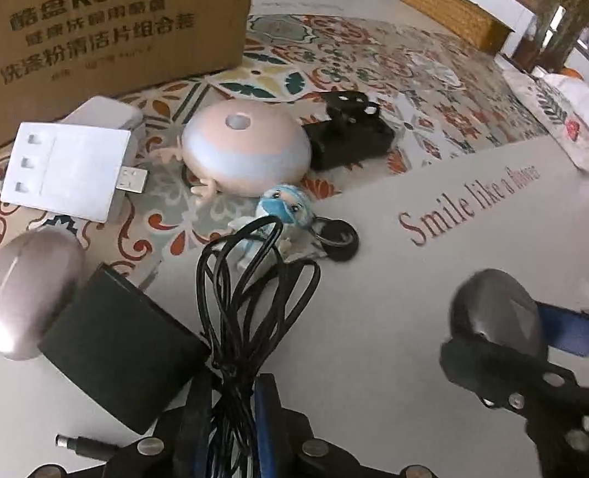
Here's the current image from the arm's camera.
The distance of the surface at (488, 329) from the counter at (375, 322) is about 6.6 cm.
The mouse at (31, 302) appears at a camera distance of 10.2 cm.
The z-distance from the camera to the counter at (375, 322) is 16.3 cm.
The surface at (112, 133) appears at a camera distance of 14.5 cm.
As for the surface at (109, 232) and the surface at (486, 309), the farther away is the surface at (109, 232).
Relative to the camera, the surface at (161, 253) sits at a depth of 15.5 cm.
